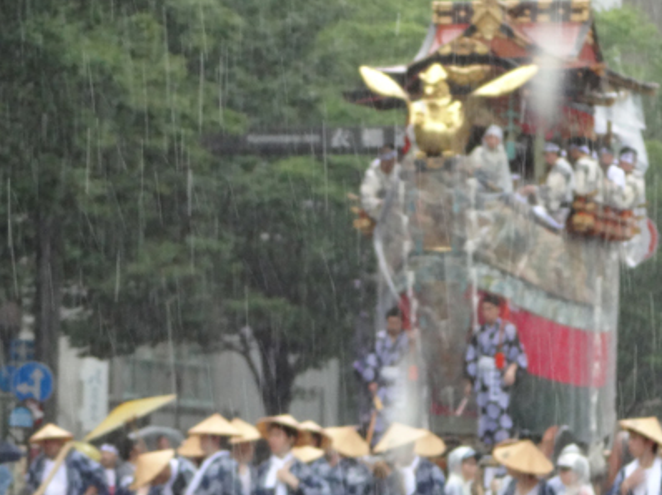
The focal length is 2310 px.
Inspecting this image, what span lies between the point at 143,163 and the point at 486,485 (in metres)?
8.41

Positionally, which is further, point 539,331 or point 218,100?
point 218,100

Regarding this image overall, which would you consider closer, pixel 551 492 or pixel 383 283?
pixel 551 492

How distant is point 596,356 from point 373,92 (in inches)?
160

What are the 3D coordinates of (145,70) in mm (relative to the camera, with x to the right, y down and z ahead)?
(-2119, -2025, 26407)

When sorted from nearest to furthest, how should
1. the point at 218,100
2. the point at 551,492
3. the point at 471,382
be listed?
the point at 551,492
the point at 471,382
the point at 218,100

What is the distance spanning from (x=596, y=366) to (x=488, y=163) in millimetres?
3546

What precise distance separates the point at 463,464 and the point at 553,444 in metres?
3.85

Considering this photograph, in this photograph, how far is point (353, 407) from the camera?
46724 millimetres

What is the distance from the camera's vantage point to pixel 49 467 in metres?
22.0

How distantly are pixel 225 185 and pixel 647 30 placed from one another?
565 inches

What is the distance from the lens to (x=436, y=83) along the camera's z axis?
24201 millimetres

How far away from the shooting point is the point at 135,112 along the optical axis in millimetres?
26399

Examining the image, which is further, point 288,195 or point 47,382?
point 288,195

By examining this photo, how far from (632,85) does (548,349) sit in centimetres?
360

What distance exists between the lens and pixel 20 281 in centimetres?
2955

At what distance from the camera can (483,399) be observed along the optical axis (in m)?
24.0

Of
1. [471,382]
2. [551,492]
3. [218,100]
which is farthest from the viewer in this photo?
[218,100]

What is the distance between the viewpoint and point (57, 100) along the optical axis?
25.0 m

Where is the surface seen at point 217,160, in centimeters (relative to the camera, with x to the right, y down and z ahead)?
(-158, -121, 3211)

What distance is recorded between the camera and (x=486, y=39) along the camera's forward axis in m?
24.9

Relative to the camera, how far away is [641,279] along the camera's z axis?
42.7 m

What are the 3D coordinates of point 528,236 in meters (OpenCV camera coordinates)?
(2.08, -0.11, 24.50)
